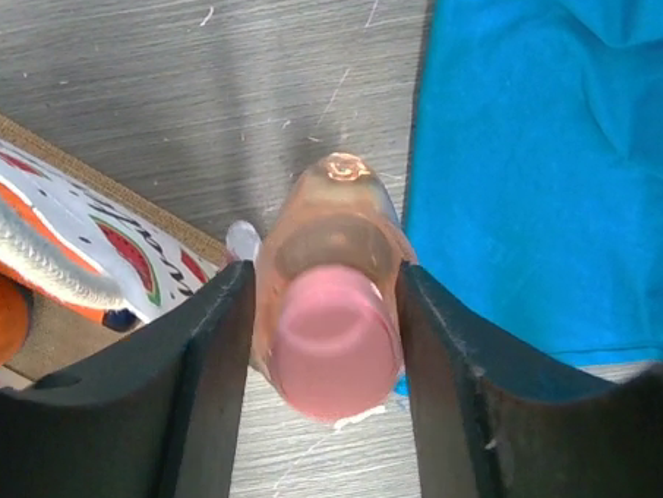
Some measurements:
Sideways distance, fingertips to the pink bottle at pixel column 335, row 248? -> 0.1 inches right
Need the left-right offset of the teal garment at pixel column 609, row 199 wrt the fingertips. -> 6.3 inches right
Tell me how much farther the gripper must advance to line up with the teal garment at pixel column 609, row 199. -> about 5.1 inches
